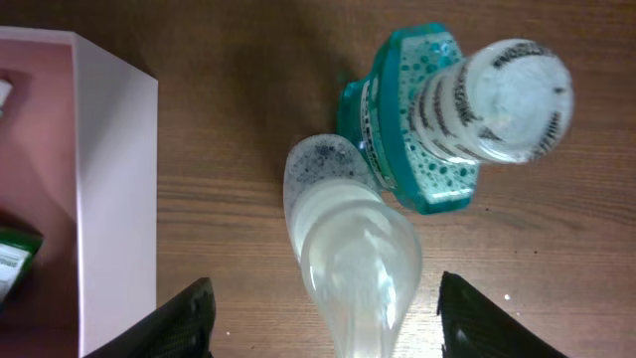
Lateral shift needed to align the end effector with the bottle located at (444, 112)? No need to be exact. 4 centimetres right
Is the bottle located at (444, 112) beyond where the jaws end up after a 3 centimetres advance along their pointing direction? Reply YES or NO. NO
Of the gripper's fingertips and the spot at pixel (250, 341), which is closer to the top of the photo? the gripper's fingertips
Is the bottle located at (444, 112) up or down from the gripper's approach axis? up
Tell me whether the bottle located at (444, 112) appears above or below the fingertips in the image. above
